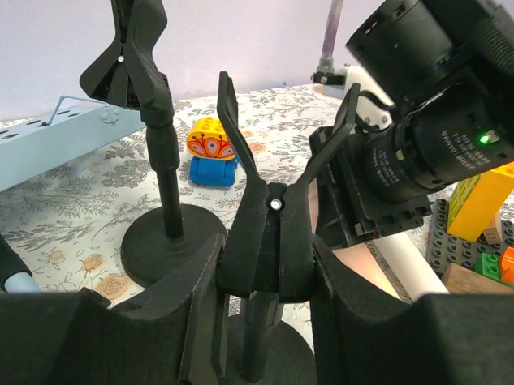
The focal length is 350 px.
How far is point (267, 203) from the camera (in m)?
0.115
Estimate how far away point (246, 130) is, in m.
0.558
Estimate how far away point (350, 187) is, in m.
0.271
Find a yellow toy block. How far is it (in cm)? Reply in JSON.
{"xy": [209, 146], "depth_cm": 41.7}
